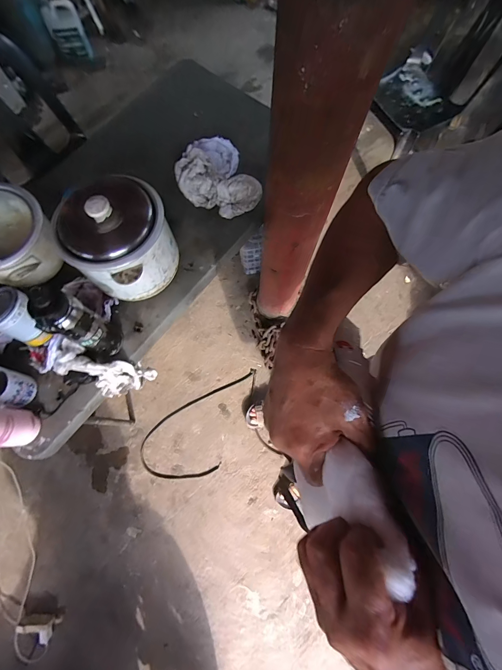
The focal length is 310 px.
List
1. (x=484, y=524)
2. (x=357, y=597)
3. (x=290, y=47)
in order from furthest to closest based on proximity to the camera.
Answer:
(x=290, y=47), (x=357, y=597), (x=484, y=524)

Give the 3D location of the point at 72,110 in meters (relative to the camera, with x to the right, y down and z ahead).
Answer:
(-1.004, -1.262, 1.716)

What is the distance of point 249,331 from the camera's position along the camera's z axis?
1.458 metres

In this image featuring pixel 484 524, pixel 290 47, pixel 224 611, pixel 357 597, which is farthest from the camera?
pixel 224 611

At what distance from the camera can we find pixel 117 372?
748 mm

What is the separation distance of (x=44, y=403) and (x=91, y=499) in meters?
0.783

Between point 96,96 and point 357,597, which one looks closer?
point 357,597

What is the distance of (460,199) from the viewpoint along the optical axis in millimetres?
221

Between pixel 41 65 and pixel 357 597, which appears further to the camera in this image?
pixel 41 65

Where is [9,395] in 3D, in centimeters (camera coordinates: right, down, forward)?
(-53.8, 13.4, 68.1)

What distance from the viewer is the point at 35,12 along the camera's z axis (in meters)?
1.622

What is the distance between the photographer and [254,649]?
3.761ft

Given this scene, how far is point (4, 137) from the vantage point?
1.171 metres

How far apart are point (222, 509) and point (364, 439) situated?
121.5cm

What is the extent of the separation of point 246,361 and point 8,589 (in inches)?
50.87

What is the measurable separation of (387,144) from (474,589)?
2.118 metres

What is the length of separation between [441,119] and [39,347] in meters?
1.820

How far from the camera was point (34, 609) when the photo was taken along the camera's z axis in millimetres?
1162

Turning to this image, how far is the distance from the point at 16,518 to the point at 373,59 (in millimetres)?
1782

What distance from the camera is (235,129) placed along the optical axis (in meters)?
0.970

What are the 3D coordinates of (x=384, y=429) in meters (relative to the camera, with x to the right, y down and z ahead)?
(0.117, 0.083, 0.267)

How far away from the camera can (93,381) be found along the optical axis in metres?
0.747

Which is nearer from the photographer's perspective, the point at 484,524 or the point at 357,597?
the point at 484,524
